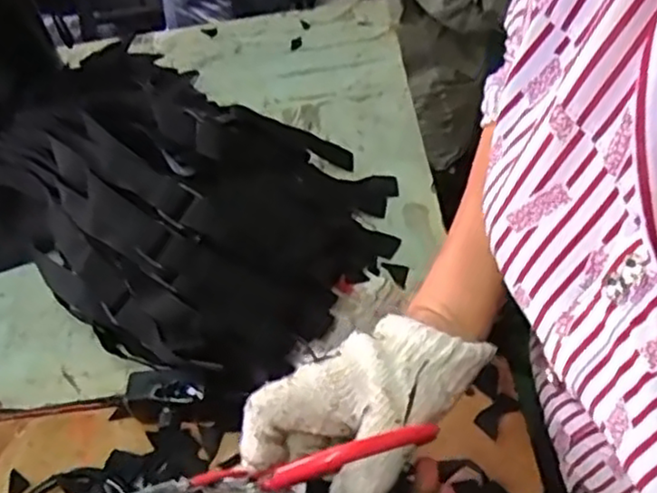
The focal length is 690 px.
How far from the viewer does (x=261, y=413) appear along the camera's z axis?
0.37 meters

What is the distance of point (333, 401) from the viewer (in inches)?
14.30

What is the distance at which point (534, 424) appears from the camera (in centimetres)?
54.8

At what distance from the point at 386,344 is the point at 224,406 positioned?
252 millimetres

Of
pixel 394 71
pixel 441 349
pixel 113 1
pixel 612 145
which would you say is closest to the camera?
pixel 612 145

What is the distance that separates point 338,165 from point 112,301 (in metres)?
0.28

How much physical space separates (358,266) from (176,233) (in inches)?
6.97

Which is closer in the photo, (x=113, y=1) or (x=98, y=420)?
(x=98, y=420)

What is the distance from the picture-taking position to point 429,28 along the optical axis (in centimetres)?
152.4

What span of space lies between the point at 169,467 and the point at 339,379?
0.25m

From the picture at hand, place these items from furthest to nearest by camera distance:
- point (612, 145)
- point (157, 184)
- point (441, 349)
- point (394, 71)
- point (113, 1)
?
point (113, 1) > point (394, 71) > point (157, 184) > point (441, 349) > point (612, 145)

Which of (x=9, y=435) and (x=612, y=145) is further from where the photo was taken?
(x=9, y=435)

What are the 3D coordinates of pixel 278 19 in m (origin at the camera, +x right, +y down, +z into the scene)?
(-0.063, -0.286, 0.908)

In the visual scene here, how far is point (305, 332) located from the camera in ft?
1.97

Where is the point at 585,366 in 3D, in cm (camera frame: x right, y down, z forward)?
(10.9, 5.1, 28.7)

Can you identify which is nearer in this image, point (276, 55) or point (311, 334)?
point (311, 334)

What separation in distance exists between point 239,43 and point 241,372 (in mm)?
487

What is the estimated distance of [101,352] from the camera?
24.61 inches

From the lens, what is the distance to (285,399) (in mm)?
366

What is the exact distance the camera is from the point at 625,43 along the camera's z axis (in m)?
0.24

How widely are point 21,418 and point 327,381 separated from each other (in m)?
0.35

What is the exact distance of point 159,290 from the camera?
0.56 metres

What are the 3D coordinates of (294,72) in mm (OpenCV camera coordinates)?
(-40, -207, 852)
